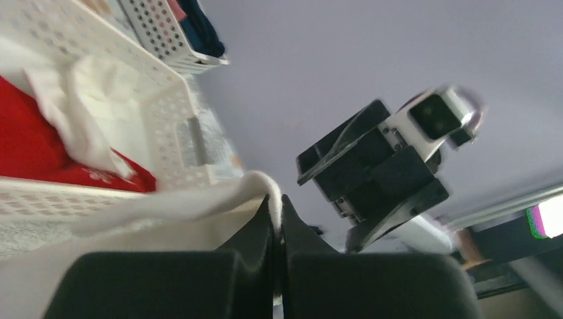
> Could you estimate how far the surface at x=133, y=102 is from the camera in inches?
16.7 inches
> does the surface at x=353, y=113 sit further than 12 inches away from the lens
yes
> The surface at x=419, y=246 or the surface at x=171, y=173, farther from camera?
the surface at x=419, y=246
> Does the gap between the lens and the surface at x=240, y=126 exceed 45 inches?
no
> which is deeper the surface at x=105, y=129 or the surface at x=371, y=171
the surface at x=105, y=129
